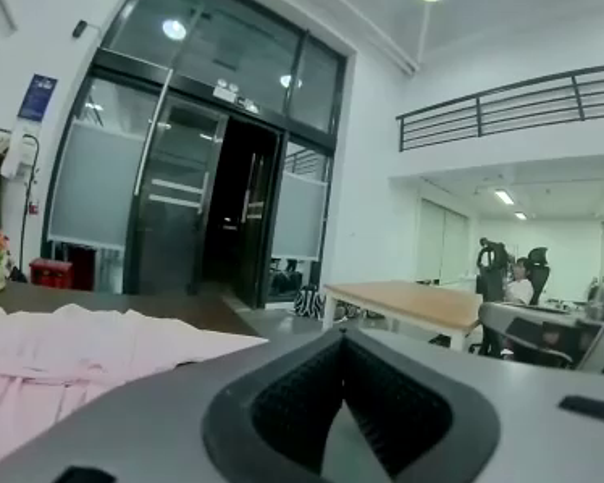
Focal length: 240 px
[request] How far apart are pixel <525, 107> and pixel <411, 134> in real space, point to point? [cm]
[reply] ~200.0 cm
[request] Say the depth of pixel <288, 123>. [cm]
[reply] It's roughly 320.2 cm from the lens.
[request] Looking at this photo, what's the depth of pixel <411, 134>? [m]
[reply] Close to 3.886 m.
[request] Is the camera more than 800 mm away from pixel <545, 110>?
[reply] yep
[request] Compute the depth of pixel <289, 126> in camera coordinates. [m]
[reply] Its depth is about 3.225 m.
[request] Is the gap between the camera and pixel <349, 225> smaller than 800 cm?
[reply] yep
